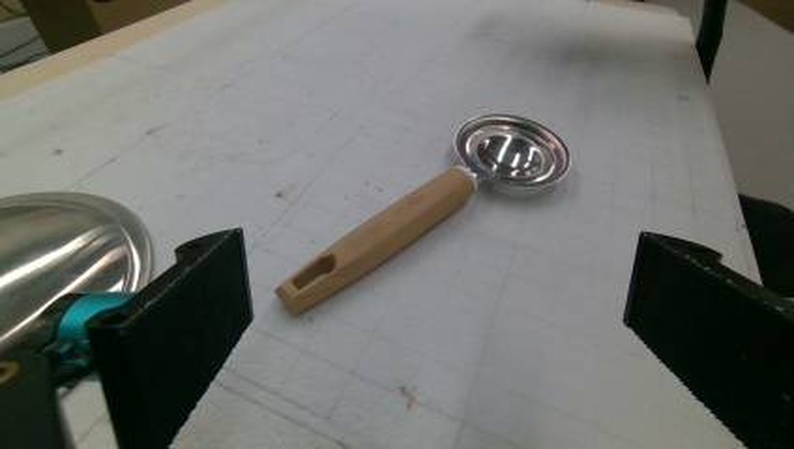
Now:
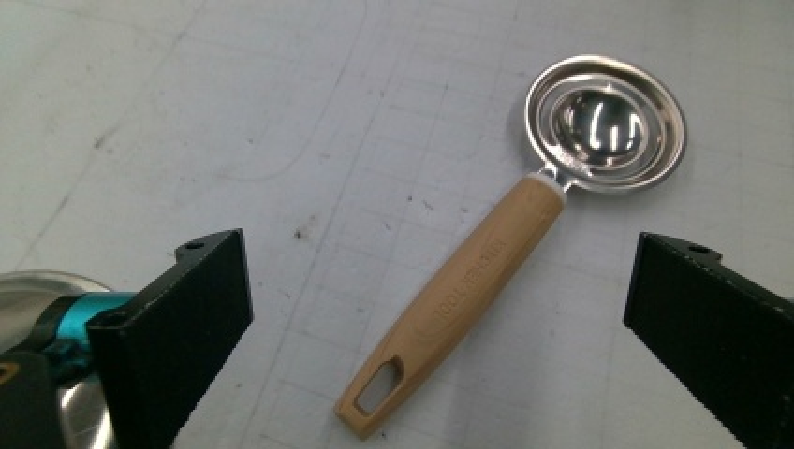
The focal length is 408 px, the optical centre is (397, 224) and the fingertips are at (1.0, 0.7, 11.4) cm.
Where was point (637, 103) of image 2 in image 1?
[537, 144]
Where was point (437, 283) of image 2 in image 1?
[372, 218]
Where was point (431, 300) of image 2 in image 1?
[366, 225]
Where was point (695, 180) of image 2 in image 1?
[580, 195]
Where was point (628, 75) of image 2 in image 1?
[531, 128]
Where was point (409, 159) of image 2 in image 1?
[371, 163]
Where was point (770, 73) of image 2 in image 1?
[638, 146]
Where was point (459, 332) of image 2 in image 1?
[383, 249]
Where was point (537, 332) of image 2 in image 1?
[446, 269]
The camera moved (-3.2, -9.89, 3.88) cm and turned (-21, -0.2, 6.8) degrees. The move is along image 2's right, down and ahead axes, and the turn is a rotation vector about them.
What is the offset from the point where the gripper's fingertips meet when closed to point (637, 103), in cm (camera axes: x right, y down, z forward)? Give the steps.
Match in image 1: (537, 144)
Lens distortion: small
With the camera's turn undone = (537, 144) rotated by (21, 0.2, -6.8) degrees = (540, -52)
Shift in y = -52 - 103 = -155 px
Pixels from centre = -52 - 224 = -276 px
Depth = (focal length * move down - pixels from centre * move ahead) / shift = (408 * (-9.89) - (-276) * 3.88) / (-155) = (-4035.12 - (-1070.88)) / (-155) = -2964.24 / (-155) = 19.1 cm
Right of the camera = (x - centre x) * depth / focal length = (637 - 397) * 19.1 / 408 = 11.2 cm
Down from the camera = (y - centre y) * depth / focal length = (103 - 224) * 19.1 / 408 = -5.7 cm
Offset = (right, down, depth) - fingertips = (11.2, -5.7, 19.1) - (1.0, 0.7, 11.4) = (10.2, -6.4, 7.7) cm
Between the fingers? no
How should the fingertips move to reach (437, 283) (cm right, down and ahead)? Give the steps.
Match in image 1: (372, 218)
Lens distortion: small
With the camera's turn undone = (372, 218) rotated by (21, 0.2, -6.8) degrees = (362, 64)
Shift in y = 64 - 283 = -219 px
Pixels from centre = 64 - 224 = -160 px
Depth = (focal length * move down - pixels from centre * move ahead) / shift = (408 * (-9.89) - (-160) * 3.88) / (-219) = (-4035.12 - (-620.8)) / (-219) = -3414.32 / (-219) = 15.6 cm
Right of the camera = (x - centre x) * depth / focal length = (437 - 397) * 15.6 / 408 = 1.5 cm
Down from the camera = (y - centre y) * depth / focal length = (283 - 224) * 15.6 / 408 = 2.3 cm
Offset = (right, down, depth) - fingertips = (1.5, 2.3, 15.6) - (1.0, 0.7, 11.4) = (0.5, 1.6, 4.2) cm
Between the fingers? no
